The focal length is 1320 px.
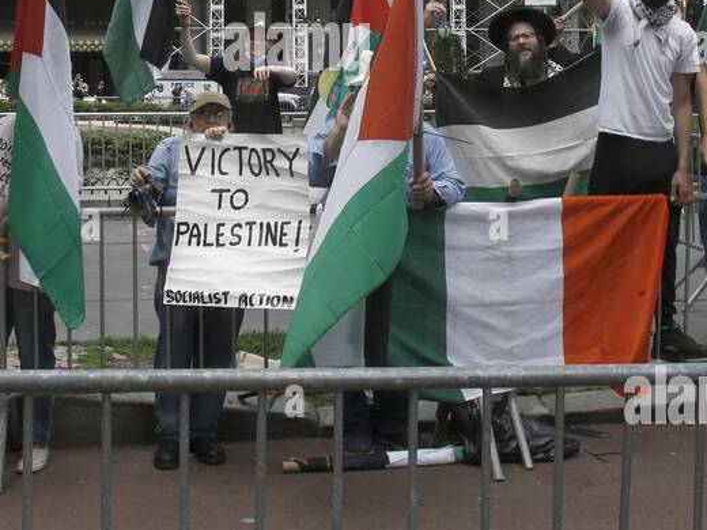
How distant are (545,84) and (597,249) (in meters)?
1.38

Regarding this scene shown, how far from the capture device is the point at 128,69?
6689 millimetres

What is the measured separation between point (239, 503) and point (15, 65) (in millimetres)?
2034

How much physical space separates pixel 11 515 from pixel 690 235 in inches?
149

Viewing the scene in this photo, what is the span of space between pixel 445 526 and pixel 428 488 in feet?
1.54

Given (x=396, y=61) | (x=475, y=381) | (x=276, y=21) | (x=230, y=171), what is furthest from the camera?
(x=276, y=21)

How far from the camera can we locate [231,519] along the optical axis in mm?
5366

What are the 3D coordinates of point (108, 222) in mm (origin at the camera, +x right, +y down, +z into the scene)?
(-1538, -268, 8207)

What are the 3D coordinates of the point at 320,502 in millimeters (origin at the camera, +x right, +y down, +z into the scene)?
(-141, 962, 5542)

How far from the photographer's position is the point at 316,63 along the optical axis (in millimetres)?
41894

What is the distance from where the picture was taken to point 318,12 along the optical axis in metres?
60.4

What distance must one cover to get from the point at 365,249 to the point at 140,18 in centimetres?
251

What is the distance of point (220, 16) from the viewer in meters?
57.5

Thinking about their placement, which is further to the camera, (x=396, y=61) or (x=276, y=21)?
(x=276, y=21)

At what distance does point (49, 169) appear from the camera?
17.6 feet

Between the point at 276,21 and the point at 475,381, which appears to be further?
the point at 276,21

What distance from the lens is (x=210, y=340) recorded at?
6.25 m

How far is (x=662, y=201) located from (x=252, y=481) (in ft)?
7.17

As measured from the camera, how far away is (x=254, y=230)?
6035mm

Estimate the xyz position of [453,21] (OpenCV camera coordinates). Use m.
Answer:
(4.23, -10.32, 55.16)

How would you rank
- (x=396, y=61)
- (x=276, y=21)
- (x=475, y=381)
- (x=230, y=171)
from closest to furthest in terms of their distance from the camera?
1. (x=475, y=381)
2. (x=396, y=61)
3. (x=230, y=171)
4. (x=276, y=21)

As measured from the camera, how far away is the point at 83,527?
17.1 ft
